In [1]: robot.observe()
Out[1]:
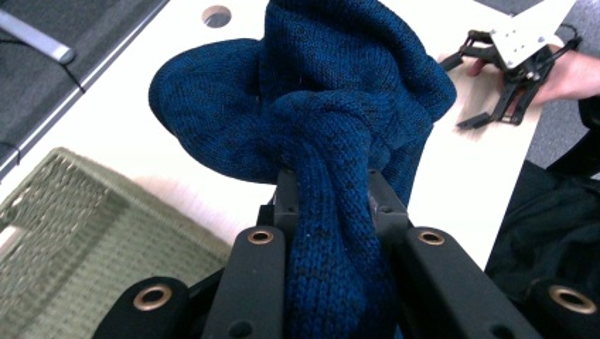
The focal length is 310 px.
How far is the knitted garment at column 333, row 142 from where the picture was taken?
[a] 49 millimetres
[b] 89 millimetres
[b]
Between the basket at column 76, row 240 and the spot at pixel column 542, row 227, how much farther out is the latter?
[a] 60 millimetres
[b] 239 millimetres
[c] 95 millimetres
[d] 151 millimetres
[c]
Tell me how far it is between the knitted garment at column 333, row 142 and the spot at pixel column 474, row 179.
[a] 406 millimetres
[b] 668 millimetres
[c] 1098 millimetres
[a]
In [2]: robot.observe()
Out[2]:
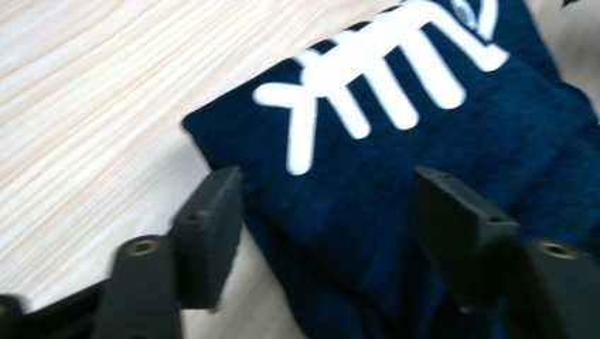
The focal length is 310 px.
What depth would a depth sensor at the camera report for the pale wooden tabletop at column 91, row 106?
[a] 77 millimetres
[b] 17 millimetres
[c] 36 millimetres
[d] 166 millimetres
[d]
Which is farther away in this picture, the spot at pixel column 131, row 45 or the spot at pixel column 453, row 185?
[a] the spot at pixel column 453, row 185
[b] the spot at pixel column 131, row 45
[b]
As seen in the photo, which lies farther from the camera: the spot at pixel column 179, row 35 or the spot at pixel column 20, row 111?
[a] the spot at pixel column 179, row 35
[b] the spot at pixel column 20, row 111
[a]
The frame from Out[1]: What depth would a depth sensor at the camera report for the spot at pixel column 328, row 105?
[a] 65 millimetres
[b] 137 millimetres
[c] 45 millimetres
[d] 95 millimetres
[d]
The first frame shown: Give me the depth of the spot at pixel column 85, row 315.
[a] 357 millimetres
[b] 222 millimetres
[a]
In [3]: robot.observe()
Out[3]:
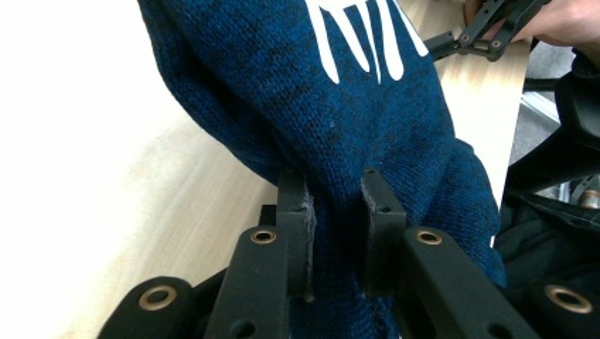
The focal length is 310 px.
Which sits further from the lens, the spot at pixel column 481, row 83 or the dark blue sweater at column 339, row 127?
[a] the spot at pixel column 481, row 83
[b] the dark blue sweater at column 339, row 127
[a]
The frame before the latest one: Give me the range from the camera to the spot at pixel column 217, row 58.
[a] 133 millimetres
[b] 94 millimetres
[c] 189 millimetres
[c]
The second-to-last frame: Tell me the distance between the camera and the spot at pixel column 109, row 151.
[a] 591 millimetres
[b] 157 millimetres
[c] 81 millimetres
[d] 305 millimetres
[b]
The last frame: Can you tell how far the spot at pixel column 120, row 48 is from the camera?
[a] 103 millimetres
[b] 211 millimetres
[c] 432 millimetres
[b]
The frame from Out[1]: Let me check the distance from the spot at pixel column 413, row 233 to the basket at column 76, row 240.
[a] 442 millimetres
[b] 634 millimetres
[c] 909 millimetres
[a]
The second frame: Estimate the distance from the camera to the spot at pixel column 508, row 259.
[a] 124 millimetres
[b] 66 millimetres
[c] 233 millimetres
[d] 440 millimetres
[b]
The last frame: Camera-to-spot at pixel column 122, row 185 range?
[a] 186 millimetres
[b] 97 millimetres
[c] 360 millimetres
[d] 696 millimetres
[a]
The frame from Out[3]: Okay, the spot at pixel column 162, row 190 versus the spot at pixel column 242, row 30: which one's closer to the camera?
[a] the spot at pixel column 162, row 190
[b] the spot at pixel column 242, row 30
[b]
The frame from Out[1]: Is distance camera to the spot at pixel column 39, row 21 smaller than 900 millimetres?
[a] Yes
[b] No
[b]
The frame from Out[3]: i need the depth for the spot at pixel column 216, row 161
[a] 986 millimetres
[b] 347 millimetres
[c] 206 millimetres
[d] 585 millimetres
[c]
